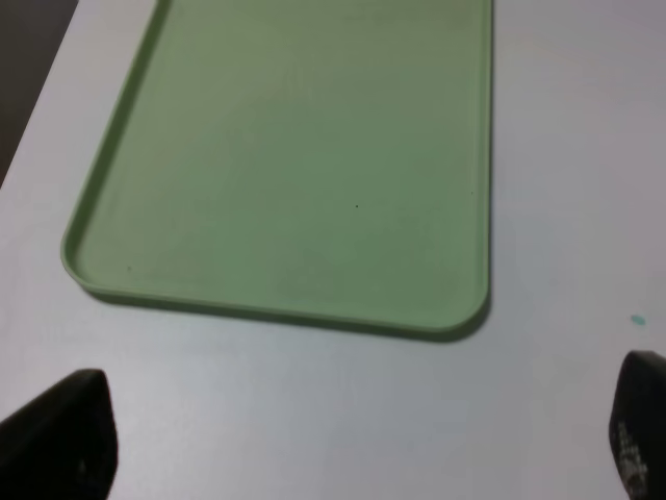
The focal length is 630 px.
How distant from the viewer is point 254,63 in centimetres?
49.3

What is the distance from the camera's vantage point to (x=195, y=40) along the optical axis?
50.5cm

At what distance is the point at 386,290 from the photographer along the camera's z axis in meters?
0.40

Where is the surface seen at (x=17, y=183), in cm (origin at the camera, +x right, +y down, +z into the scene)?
(-21.9, -4.8, 43.5)

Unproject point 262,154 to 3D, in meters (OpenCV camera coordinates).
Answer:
(-0.054, -0.070, 0.448)

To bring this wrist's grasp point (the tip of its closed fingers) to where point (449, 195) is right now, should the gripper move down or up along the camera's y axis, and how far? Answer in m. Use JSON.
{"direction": "up", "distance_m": 0.070}

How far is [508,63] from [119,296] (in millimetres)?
339

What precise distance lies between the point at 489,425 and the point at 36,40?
20.46 inches

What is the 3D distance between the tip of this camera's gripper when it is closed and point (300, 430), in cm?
24.2

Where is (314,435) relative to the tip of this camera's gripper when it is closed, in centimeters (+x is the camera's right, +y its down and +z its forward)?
(-1.6, 7.1, 22.9)

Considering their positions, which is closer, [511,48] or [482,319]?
[482,319]

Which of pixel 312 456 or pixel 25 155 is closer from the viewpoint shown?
pixel 312 456

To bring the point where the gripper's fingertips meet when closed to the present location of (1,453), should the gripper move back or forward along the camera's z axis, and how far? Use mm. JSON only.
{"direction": "back", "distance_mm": 31}

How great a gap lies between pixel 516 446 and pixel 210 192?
25.1cm

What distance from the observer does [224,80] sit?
1.585 feet

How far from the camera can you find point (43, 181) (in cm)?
43.6

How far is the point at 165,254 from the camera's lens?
40.7 centimetres

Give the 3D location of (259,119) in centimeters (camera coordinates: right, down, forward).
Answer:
(-5.8, -9.9, 46.5)

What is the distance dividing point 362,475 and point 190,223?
19.4 centimetres

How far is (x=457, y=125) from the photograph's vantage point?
464 mm

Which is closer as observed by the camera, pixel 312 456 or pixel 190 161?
pixel 312 456

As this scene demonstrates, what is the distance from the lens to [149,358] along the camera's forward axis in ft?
1.23

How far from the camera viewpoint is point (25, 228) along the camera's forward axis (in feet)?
1.37

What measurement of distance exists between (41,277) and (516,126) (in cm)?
34.3

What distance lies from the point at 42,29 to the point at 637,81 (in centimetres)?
52.2
